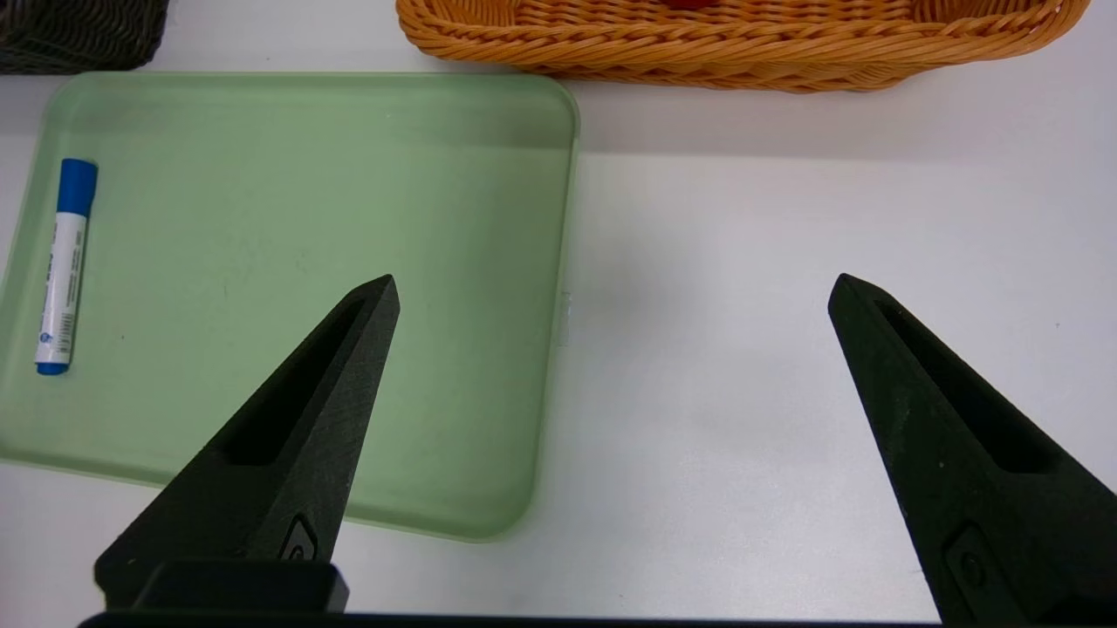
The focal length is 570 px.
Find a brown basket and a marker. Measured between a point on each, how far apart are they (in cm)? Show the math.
Brown basket: at (762, 44), depth ≈ 24.0 cm
Marker: at (79, 171), depth ≈ 38.0 cm
Offset in the image plane ≈ 41.2 cm
Depth offset = 38.0 - 24.0 = 14.0 cm
Distance = sqrt(offset in the image plane^2 + depth offset^2) = sqrt(41.2^2 + 14.0^2) = 43.5 cm
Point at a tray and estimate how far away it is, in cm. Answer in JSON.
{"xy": [292, 184], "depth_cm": 36.6}
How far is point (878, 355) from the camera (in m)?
0.096
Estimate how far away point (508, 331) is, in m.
0.326
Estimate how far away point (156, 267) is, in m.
0.373
